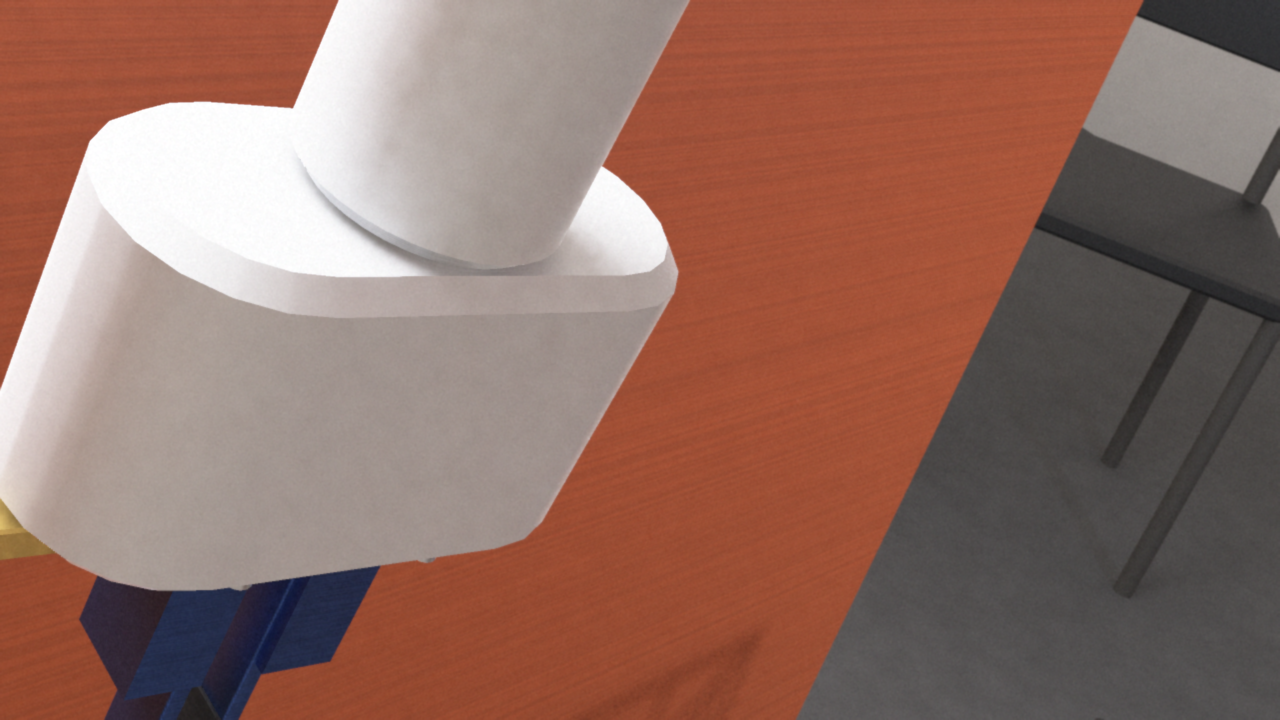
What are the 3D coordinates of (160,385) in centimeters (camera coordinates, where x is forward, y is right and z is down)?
(22.5, -6.0, 0.3)

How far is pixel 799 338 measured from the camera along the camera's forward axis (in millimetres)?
648

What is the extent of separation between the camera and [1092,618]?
231.0 centimetres

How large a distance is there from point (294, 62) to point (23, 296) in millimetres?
76

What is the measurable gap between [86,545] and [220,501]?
19mm

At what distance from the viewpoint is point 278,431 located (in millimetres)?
233

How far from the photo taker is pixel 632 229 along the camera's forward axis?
0.900 feet

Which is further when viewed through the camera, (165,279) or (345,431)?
(345,431)

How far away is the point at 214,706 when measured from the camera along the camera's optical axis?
0.305 meters

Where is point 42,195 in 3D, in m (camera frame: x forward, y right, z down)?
(0.359, -0.120, -0.033)

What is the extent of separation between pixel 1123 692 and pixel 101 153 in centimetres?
210.4

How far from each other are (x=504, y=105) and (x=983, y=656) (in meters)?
2.005

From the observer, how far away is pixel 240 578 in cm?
25.0

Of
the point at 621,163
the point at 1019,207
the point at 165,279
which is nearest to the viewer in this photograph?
the point at 165,279

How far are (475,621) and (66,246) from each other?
0.372 m

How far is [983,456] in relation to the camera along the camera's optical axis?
2615 millimetres

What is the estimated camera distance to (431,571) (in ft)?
1.800

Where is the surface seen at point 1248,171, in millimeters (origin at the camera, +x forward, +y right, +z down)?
(4027, 1369, -424)

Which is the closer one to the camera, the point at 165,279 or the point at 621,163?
the point at 165,279

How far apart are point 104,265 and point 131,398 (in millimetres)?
17

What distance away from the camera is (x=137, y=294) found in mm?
220

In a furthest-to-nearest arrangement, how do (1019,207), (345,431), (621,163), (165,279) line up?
(1019,207), (621,163), (345,431), (165,279)
